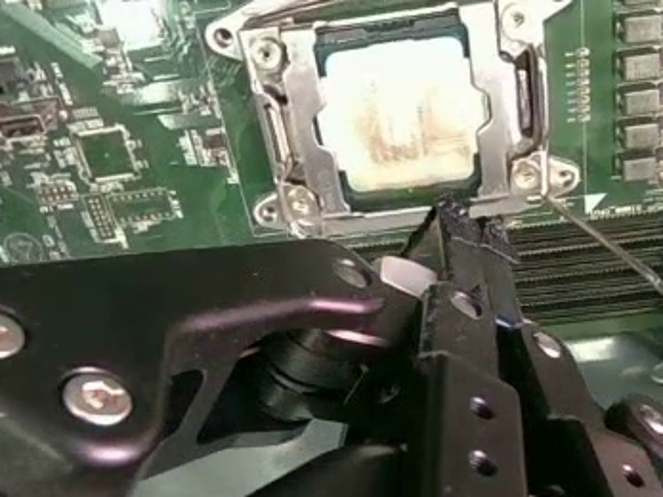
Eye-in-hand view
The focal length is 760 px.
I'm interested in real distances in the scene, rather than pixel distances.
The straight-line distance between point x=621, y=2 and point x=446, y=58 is 4.9 cm.
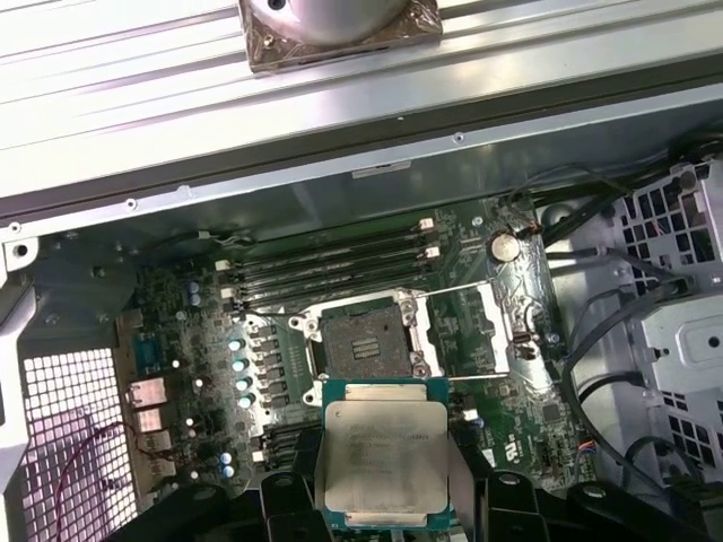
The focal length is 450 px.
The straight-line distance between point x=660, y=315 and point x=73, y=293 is 31.3 cm.
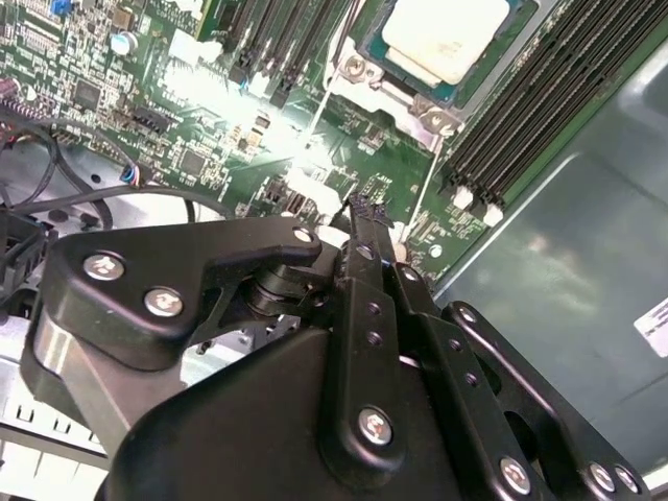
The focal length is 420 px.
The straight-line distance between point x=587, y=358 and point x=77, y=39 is 25.6 cm.
